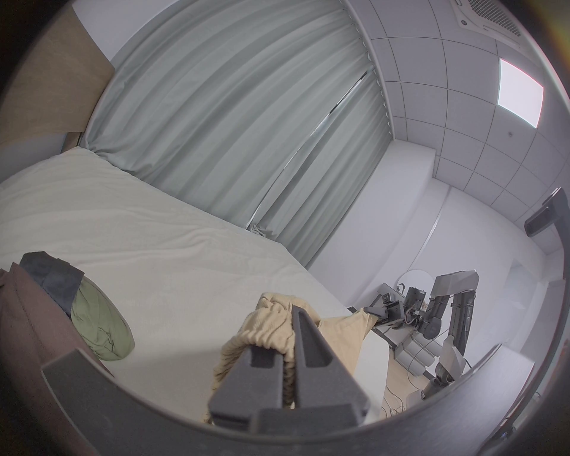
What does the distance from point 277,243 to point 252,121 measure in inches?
48.39

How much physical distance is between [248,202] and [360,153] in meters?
1.604

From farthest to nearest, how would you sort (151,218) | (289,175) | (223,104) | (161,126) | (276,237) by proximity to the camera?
(276,237) → (289,175) → (223,104) → (161,126) → (151,218)

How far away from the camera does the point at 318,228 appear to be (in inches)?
79.53

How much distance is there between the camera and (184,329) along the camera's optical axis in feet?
0.874

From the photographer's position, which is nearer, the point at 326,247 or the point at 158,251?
the point at 158,251

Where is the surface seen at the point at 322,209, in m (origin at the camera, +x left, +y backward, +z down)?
(-0.478, -1.890, -0.235)

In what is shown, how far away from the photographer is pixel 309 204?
176.4 cm

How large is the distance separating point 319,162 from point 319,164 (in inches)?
0.77

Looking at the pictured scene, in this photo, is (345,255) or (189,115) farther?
(345,255)

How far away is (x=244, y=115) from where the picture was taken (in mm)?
909

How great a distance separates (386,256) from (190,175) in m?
2.631

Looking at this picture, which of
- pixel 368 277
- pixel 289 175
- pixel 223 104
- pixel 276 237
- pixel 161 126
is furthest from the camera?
pixel 368 277

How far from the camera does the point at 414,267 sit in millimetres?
1985

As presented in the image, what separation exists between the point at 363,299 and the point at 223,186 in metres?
2.581

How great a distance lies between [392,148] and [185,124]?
9.663 ft

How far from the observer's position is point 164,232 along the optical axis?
20.39 inches

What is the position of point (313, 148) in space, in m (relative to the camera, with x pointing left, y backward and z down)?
(-0.282, -1.384, -0.771)

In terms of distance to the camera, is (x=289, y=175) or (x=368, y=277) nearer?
(x=289, y=175)

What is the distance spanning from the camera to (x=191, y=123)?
76.4cm

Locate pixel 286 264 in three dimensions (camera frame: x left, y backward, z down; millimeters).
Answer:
(-19, -1227, 297)

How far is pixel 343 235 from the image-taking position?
2230 mm

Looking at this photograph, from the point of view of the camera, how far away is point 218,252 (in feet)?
2.284
